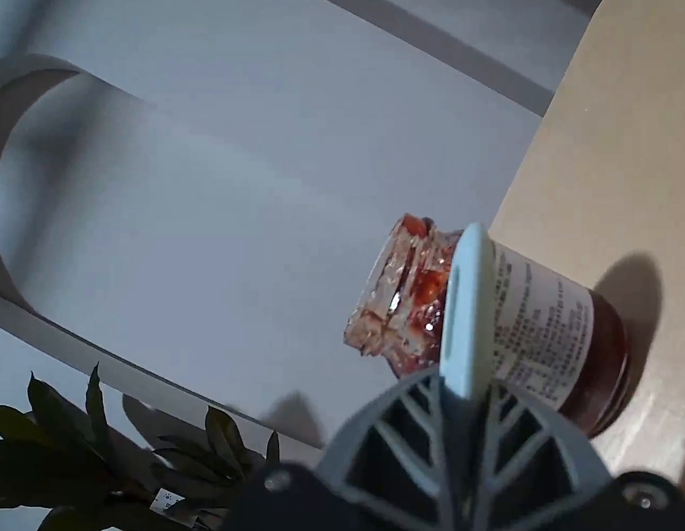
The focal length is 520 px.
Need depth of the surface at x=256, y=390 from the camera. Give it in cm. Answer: 180.5
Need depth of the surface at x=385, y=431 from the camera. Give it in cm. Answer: 9.4
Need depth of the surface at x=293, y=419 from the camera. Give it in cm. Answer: 180.8
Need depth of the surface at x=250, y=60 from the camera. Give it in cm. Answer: 151.3
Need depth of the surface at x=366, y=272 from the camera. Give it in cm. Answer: 174.2
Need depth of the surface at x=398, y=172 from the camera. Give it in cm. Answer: 152.2
